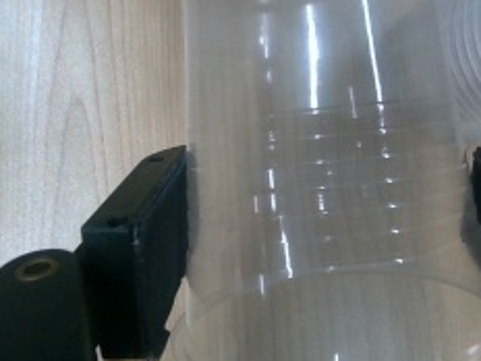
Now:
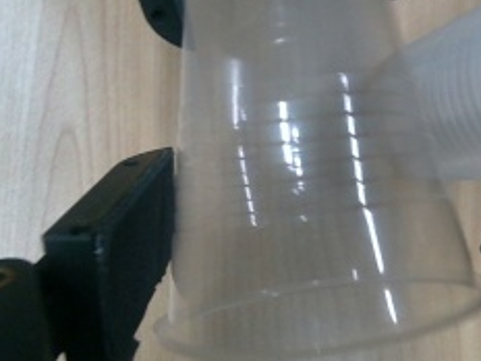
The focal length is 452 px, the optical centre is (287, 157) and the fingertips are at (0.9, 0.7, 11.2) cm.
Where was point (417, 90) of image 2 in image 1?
[445, 44]
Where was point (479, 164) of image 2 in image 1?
out of view
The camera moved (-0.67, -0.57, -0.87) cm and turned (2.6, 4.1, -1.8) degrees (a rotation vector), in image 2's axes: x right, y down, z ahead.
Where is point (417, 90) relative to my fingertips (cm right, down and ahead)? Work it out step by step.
Match in image 1: (445, 44)
Lens distortion: small
Corrected for the turn = (445, 44) rotated by (-2.6, -4.1, 1.8) degrees = (411, 72)
Parallax in y = 72 - 90 = -18 px
Pixels from centre = 72 - 157 = -85 px
Depth = (focal length × move down - pixels from centre × move ahead) / parallax = (452 × (-0.57) - (-85) × (-0.87)) / (-18) = (-257.64 - 73.95) / (-18) = -331.59 / (-18) = 18.4 cm
Right of the camera = (x - centre x) × depth / focal length = (417 - 287) × 18.4 / 452 = 5.3 cm
Down from the camera = (y - centre y) × depth / focal length = (90 - 157) × 18.4 / 452 = -2.7 cm
From the fingertips = (right, down, depth) - fingertips = (5.3, -2.7, 18.4) - (0.9, 0.7, 11.2) = (4.4, -3.4, 7.2) cm
Would the fingertips close on that exact spot? no
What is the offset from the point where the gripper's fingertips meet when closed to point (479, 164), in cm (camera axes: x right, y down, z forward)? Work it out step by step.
Match in image 1: out of view, so can't triangulate
Depth ≈ 17.2 cm
Right of the camera = (x - centre x) × depth / focal length = (479 - 287) × 17.2 / 452 = 7.3 cm
Down from the camera = (y - centre y) × depth / focal length = (164 - 157) × 17.2 / 452 = 0.3 cm
From the fingertips = (right, down, depth) - fingertips = (7.3, 0.3, 17.2) - (0.9, 0.7, 11.2) = (6.4, -0.4, 6.0) cm
Would the fingertips close on that exact spot? no
